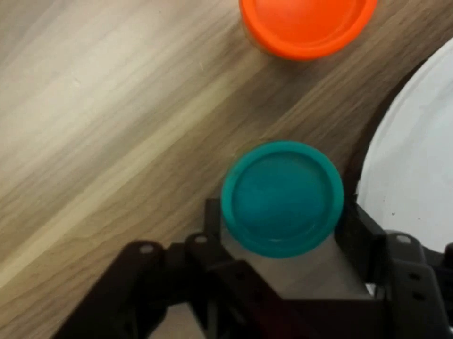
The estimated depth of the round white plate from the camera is 19.7 centimeters.
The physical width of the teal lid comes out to 5.1 centimeters.
